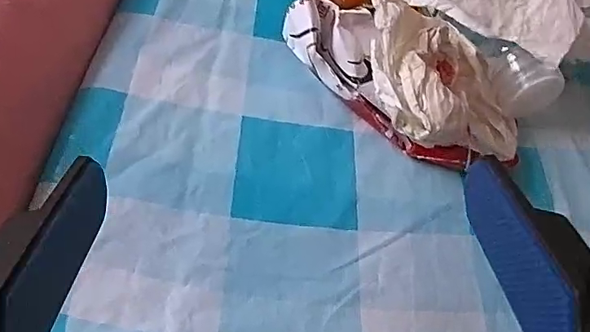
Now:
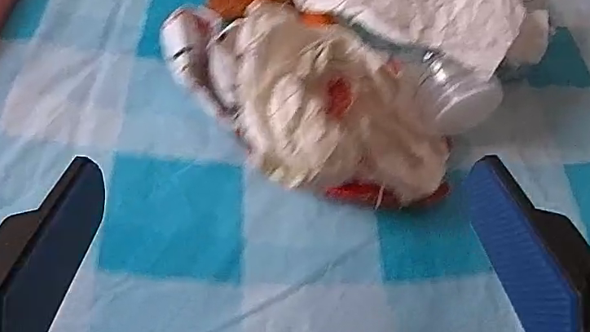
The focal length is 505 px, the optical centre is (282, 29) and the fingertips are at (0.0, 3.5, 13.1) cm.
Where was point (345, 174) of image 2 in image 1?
[458, 133]
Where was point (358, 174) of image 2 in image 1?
[463, 136]
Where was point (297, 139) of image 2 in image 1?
[422, 101]
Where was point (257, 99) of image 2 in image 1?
[390, 68]
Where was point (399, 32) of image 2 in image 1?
[483, 27]
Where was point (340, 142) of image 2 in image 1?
[455, 106]
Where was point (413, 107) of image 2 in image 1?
[491, 91]
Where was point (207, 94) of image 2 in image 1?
[331, 67]
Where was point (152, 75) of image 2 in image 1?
[268, 53]
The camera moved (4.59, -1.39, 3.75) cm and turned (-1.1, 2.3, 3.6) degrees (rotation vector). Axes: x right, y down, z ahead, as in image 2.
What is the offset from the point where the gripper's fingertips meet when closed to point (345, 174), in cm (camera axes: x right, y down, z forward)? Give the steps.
In image 1: (458, 133)
Lens distortion: too large to triangulate
Depth ≈ 16.4 cm
Right of the camera ≈ 2.1 cm
Down from the camera ≈ 4.9 cm
From the fingertips = (right, down, depth) − fingertips = (2.1, 4.9, 16.4) − (0.0, 3.5, 13.1) = (2.1, 1.4, 3.3) cm
Between the fingers? no
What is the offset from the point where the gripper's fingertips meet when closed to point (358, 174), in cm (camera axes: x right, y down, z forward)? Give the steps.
In image 1: (463, 136)
Lens distortion: too large to triangulate
Depth ≈ 19.1 cm
Right of the camera ≈ 3.0 cm
Down from the camera ≈ 5.7 cm
From the fingertips = (right, down, depth) − fingertips = (3.0, 5.7, 19.1) − (0.0, 3.5, 13.1) = (3.0, 2.2, 6.0) cm
Between the fingers? no
